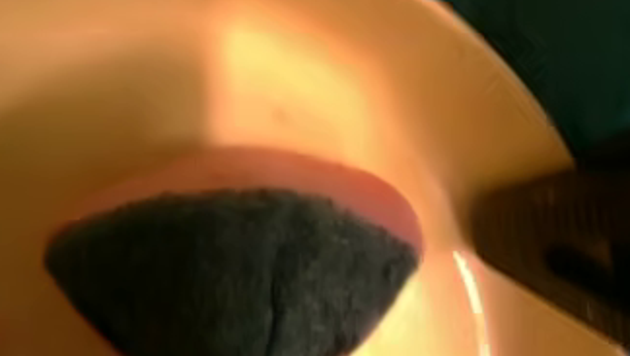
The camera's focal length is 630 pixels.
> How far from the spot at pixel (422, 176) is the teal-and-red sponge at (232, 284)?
49 millimetres
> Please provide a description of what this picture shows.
The picture is a blurry close-up of what appears to be a sponge with a dark face and a reddish-pink layer, resting on a rounded yellow-orange surface, with a dark object at the right edge.
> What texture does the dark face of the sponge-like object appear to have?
Rough and fibrous, with a crease
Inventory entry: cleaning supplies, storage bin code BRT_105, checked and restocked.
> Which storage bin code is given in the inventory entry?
BRT_105
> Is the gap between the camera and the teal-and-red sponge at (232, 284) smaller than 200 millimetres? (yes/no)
yes
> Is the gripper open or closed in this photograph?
It cannot be determined from this view.
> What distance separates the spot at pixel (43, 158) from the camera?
95 millimetres
